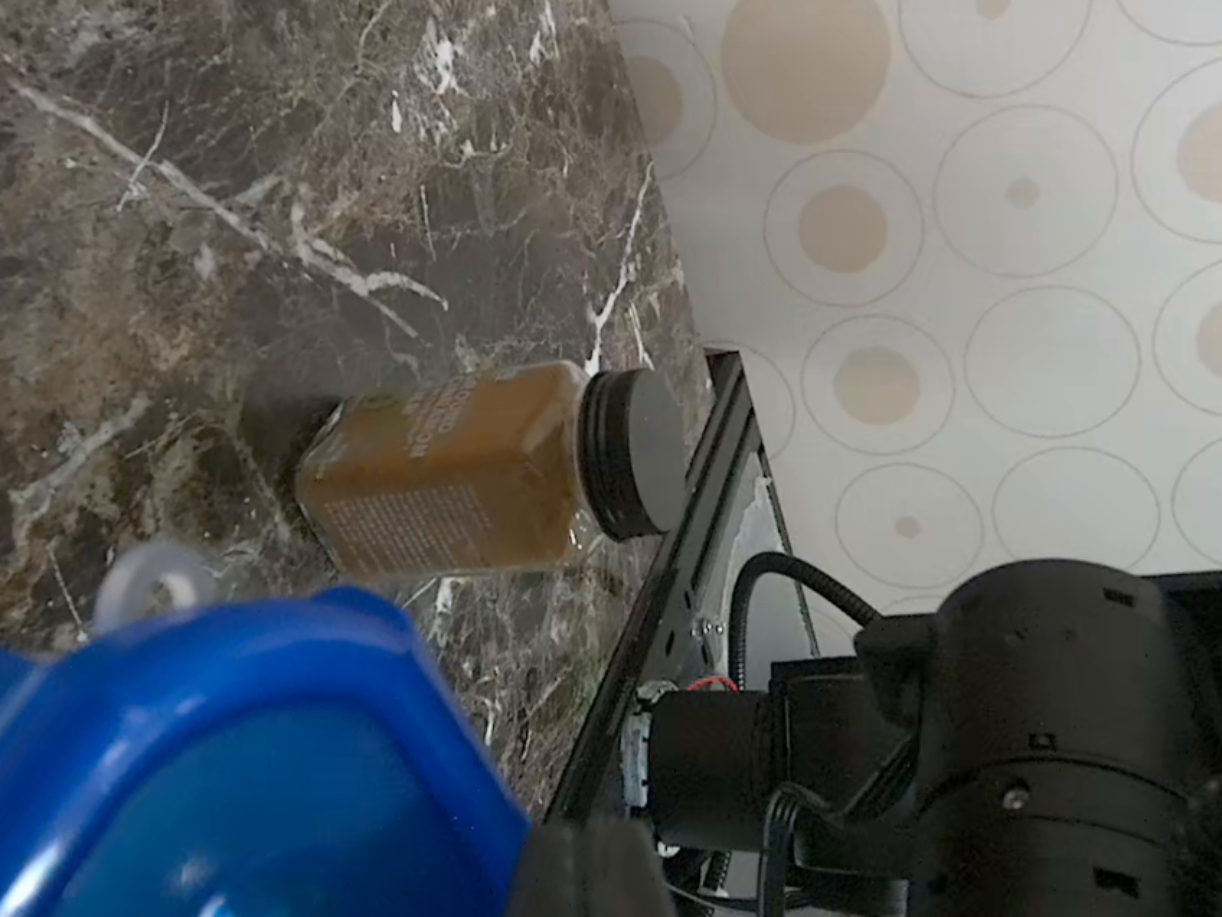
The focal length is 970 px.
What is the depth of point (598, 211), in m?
0.514
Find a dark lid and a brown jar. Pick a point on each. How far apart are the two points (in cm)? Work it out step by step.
Dark lid: pixel (633, 418), depth ~ 24.7 cm
Brown jar: pixel (489, 473), depth ~ 25.6 cm
Gap in the image plane ~ 4.0 cm
Depth gap = 25.6 - 24.7 = 0.9 cm
Total distance = sqrt(gap in the image plane**2 + depth gap**2) = sqrt(4.0**2 + 0.9**2) = 4.1 cm
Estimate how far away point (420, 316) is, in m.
0.355
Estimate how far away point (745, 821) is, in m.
0.410
